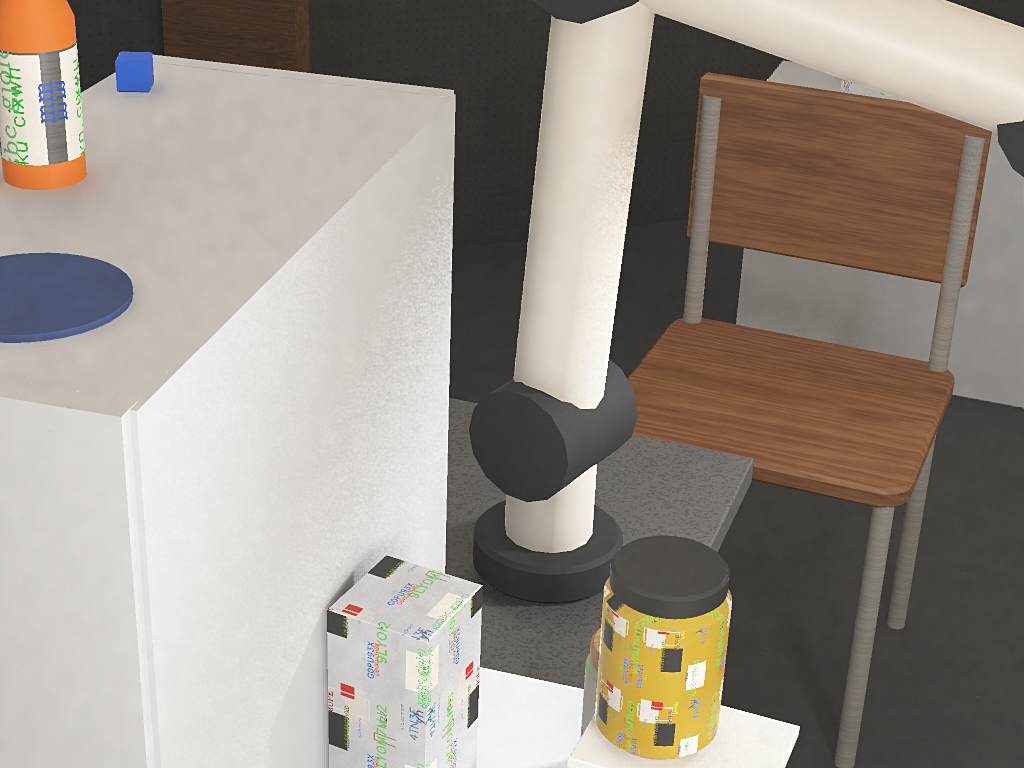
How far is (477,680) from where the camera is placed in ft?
3.73

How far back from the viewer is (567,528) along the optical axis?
1446 mm

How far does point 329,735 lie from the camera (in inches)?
44.08

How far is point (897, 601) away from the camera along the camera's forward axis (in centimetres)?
278.4

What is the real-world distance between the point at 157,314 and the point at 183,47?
2.88 meters

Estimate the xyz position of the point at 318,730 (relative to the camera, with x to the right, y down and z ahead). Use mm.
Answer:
(-122, 218, 1106)

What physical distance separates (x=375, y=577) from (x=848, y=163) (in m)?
1.59

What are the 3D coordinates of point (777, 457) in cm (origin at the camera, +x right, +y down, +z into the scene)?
(35.5, 9.8, 234.8)

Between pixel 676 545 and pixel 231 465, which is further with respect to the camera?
pixel 676 545

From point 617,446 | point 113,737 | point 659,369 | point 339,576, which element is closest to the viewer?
point 113,737

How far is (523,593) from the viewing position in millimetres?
1444

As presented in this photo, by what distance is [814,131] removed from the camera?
8.304 feet

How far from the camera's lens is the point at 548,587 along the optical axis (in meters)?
1.44

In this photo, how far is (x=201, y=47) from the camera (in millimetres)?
3603

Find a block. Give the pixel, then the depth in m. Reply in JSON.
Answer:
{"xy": [134, 71], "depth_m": 1.165}

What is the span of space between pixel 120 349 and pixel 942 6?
67.2cm

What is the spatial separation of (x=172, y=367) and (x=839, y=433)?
5.630 ft

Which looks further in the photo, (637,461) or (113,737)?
(637,461)
